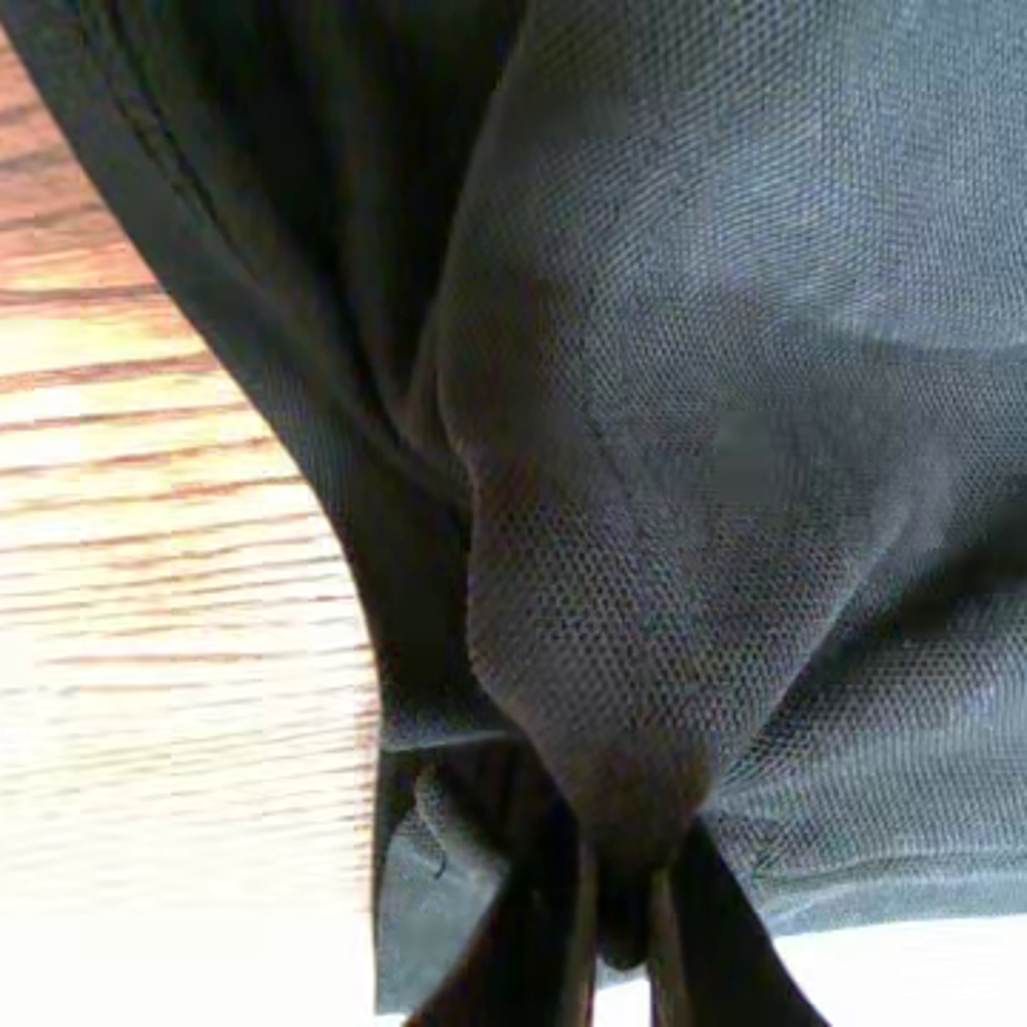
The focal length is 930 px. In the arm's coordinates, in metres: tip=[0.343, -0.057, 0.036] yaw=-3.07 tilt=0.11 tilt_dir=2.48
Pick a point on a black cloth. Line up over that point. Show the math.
Black cloth: at (885, 369)
Spot straight below the gripper: (600, 598)
Gap right in the picture ≈ 0.036 m
Gap up in the picture ≈ 0.035 m
Picture right, in the arm's axes = (cos(yaw), sin(yaw)) = (cos(-3.07), sin(-3.07)) = (-0.997, -0.072)
Picture up, in the arm's axes = (-sin(yaw), cos(yaw)) = (0.072, -0.997)
Move = gap right * picture right + gap up * picture up = 0.036 * (-0.997, -0.072) + 0.035 * (0.072, -0.997) = (-0.033, -0.037) m
Target = tip + move = (0.343, -0.057) + (-0.033, -0.037) = (0.310, -0.094) m
Length of the move = sqrt((-0.033)^2 + (-0.037)^2) = 0.050 m
Already lined up (within 0.02 m)? 0.050 >= 0.02, so no
